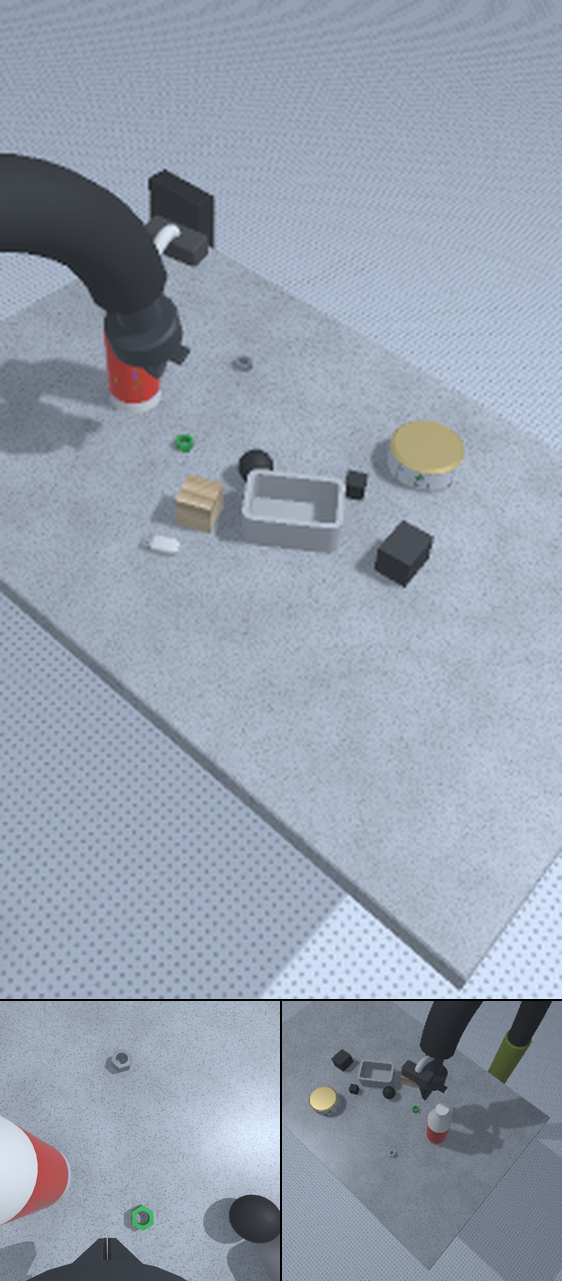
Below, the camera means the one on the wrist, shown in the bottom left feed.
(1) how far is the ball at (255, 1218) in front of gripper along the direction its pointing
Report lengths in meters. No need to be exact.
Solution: Around 0.06 meters
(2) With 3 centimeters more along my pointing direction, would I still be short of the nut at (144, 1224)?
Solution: Yes
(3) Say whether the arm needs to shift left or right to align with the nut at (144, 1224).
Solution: Right
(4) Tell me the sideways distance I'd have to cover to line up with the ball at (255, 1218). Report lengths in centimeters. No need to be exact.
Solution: Right: 12 centimeters
